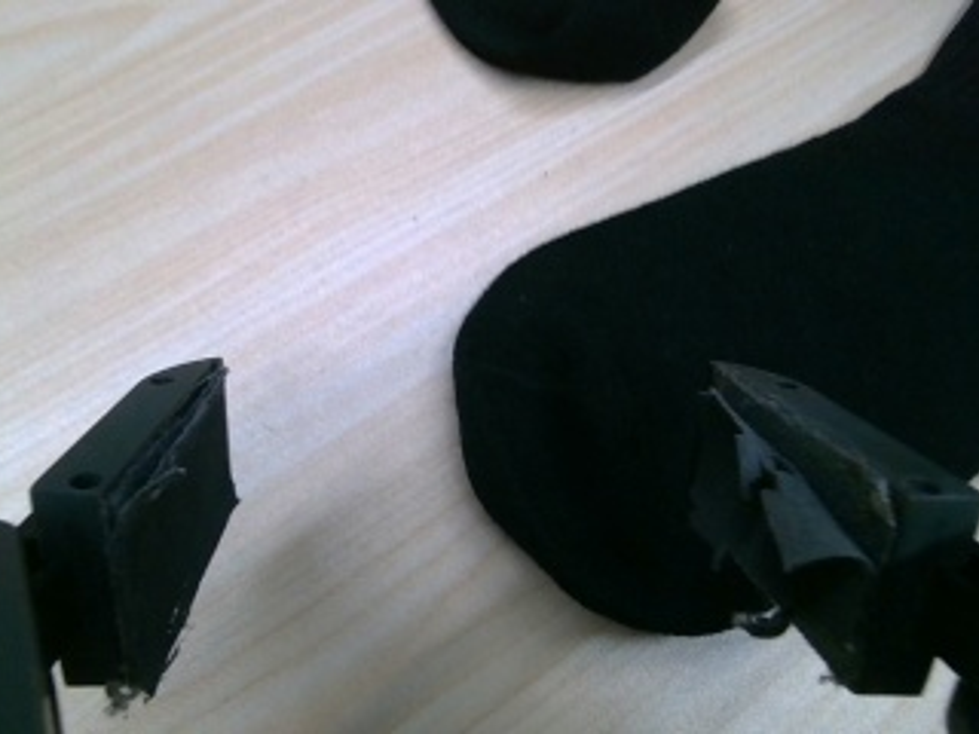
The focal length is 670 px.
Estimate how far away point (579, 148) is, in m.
0.162
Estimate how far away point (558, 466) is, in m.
0.126
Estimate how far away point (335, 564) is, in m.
0.119
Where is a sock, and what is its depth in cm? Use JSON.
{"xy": [564, 38], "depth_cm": 16.4}
